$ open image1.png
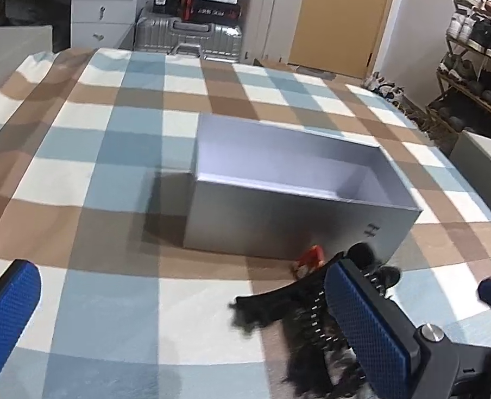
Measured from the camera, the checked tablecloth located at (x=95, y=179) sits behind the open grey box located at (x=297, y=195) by 55 millimeters.
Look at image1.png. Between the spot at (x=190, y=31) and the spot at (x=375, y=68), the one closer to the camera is the spot at (x=190, y=31).
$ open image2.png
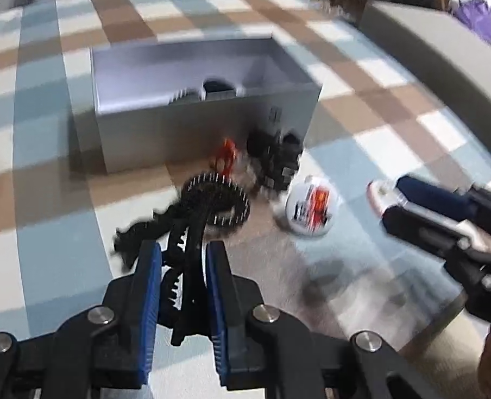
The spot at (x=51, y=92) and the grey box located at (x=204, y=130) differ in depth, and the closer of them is the grey box located at (x=204, y=130).
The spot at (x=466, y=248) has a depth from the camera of 139 millimeters.
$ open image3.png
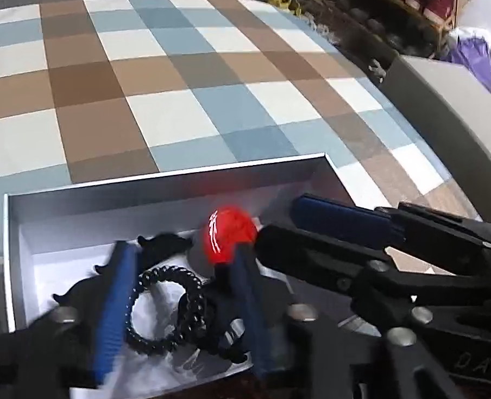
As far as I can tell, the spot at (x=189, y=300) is 158 millimeters from the camera.
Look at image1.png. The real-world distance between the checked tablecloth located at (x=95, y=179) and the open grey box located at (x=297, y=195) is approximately 175 millimeters.
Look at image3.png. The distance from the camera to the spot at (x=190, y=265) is 200 millimeters.
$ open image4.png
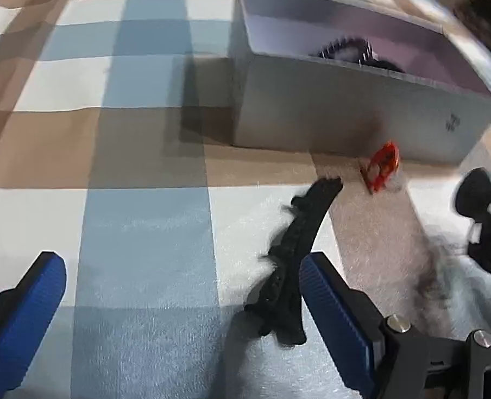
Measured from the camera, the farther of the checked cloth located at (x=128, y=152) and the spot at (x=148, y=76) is the spot at (x=148, y=76).
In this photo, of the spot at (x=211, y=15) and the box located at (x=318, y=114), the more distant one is the spot at (x=211, y=15).
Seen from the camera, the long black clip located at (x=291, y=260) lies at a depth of 155 millimeters.
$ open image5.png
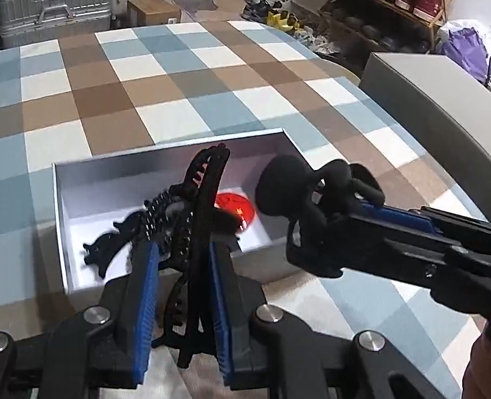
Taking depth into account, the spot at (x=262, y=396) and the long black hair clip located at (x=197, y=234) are 139 millimeters apart.
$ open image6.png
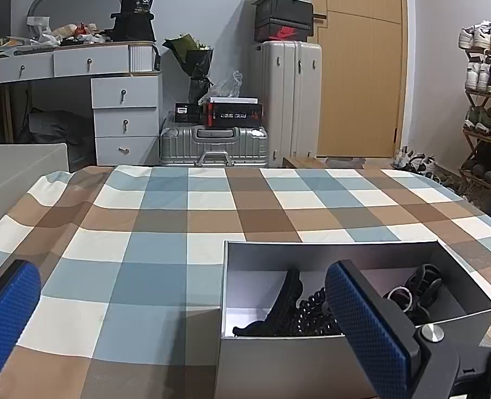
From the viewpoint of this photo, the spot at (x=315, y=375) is 164 millimeters away.
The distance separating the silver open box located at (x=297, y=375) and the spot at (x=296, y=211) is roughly 297 millimeters.
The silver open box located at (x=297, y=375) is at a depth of 163 millimeters.
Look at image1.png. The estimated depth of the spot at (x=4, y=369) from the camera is 133 millimeters.
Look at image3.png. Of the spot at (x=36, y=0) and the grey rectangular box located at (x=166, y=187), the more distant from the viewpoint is the spot at (x=36, y=0).
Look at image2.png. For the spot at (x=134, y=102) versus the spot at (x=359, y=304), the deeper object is the spot at (x=134, y=102).
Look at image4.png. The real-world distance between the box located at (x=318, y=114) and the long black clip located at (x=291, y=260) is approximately 79 millimeters.
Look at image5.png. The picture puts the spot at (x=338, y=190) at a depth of 122 millimeters.
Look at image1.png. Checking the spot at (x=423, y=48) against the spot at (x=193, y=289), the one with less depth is the spot at (x=193, y=289).
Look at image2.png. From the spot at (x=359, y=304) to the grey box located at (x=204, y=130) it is 174 millimeters.
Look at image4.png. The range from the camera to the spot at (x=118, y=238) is 149 millimeters.
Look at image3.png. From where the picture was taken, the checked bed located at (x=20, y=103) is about 226 millimeters away.
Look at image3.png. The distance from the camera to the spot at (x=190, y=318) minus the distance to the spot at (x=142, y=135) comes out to -98 millimeters.
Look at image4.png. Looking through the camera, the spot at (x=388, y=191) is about 196 millimeters away.
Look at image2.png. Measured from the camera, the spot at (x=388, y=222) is 170 millimeters away.
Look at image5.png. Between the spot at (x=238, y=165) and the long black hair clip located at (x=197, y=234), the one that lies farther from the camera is the spot at (x=238, y=165).
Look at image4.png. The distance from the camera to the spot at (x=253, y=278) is 152 millimeters.
